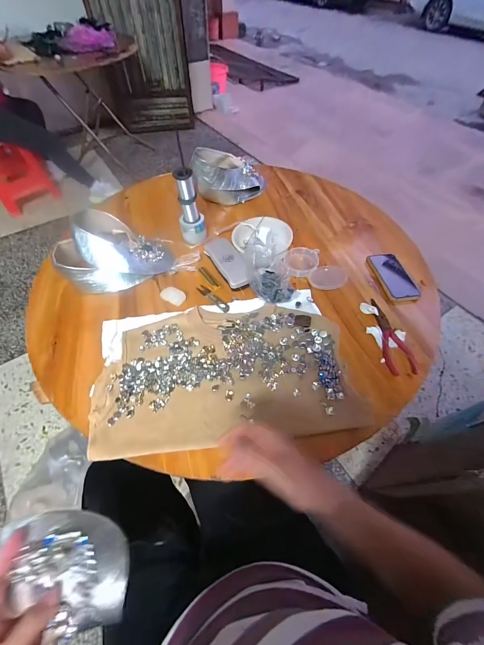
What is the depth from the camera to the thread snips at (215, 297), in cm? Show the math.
Opposite edges: (199, 286), (228, 311)
Physical span parallel to the image plane: about 8.7 cm
Span in pixels = sqrt((228 - 199)^2 + (311 - 286)^2) = 38 px
Focal length: about 270 px
Distance = focal length * physical span / span in pixels = 270 * 8.7 / 38 = 61.8 cm
